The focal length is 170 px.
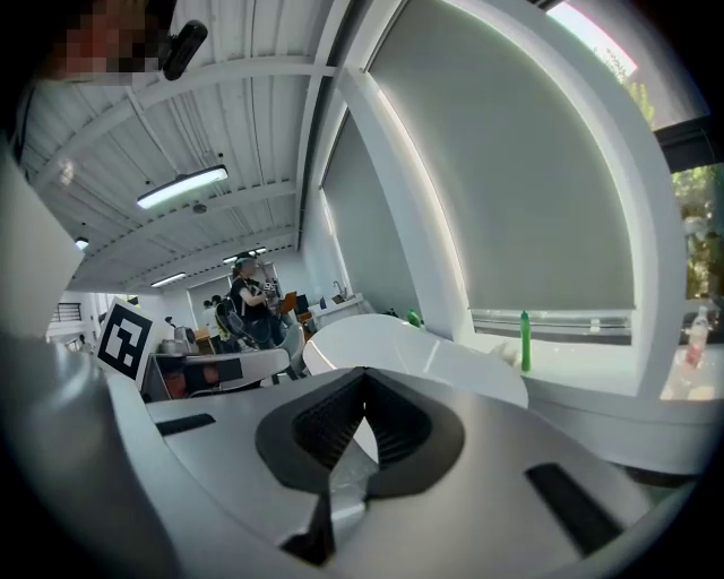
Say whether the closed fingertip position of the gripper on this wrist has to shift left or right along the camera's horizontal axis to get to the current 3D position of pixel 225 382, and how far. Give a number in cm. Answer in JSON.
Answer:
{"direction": "left", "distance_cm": 10.7}

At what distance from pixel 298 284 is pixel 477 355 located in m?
4.228

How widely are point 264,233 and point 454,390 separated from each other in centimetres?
449.3

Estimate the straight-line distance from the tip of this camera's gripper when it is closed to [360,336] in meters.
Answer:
1.217

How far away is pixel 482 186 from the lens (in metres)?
0.582

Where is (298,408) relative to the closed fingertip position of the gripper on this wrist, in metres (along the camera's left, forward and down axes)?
(0.020, -0.048, -0.003)

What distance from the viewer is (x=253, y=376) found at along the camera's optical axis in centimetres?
12.9

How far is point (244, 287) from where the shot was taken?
1.330 metres

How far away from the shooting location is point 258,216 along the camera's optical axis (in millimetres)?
2953

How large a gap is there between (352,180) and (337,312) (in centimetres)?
128.3

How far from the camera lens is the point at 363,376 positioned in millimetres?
95

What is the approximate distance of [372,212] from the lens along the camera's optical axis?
1381mm

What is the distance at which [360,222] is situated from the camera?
1.619 metres

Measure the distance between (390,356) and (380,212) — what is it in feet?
3.686

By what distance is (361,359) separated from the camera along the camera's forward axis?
1.212 metres

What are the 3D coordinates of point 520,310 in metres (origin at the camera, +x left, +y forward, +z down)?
(-0.674, 0.580, 0.104)

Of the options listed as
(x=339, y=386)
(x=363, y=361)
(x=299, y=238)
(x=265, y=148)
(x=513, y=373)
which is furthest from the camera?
(x=299, y=238)

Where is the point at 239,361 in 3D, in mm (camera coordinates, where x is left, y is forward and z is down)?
(107, 120, 64)

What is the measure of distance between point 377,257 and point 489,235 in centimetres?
99.8

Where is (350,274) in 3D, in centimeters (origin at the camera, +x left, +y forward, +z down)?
(18.9, 227.2, -16.2)

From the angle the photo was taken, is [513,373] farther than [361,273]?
No

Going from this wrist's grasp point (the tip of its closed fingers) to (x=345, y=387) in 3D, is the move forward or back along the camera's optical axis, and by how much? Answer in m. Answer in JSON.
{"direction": "back", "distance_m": 0.025}

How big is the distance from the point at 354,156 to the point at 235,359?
1742 millimetres

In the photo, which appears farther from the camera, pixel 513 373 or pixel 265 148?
pixel 265 148

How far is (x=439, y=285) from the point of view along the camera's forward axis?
79.6 cm

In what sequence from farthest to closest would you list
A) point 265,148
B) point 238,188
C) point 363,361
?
1. point 238,188
2. point 265,148
3. point 363,361
